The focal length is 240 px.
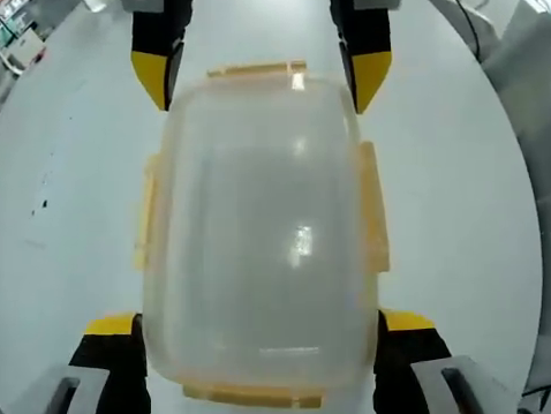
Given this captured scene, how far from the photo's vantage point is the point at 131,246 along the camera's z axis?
0.18 metres

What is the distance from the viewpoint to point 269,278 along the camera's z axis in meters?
0.17

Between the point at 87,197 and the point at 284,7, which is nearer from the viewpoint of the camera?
the point at 87,197

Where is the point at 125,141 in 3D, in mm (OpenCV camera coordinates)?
(-157, -69, 215)

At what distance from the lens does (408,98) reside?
20.1 centimetres

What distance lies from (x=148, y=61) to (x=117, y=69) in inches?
10.36

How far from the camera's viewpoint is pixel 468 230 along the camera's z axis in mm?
161

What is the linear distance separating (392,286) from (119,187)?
25.0 cm

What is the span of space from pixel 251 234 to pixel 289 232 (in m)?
0.03

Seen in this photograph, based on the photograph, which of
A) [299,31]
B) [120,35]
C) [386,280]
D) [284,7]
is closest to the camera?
[386,280]

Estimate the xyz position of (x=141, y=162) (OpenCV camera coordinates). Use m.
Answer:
(-0.127, -0.042, 0.205)

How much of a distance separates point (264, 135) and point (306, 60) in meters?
0.10

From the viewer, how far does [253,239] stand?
0.591ft

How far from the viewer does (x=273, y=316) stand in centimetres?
16.3

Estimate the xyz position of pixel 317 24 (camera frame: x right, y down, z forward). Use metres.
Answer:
(0.057, -0.227, 0.243)

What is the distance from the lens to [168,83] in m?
0.11

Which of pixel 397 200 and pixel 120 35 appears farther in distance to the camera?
pixel 120 35

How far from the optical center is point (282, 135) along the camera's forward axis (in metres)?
0.20

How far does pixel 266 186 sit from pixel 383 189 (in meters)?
0.09

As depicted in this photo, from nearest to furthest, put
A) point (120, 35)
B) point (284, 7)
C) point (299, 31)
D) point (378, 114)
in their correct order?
point (378, 114) < point (299, 31) < point (284, 7) < point (120, 35)

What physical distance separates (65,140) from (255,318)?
32.8 cm

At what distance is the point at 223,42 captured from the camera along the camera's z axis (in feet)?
0.81

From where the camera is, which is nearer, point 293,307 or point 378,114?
point 293,307
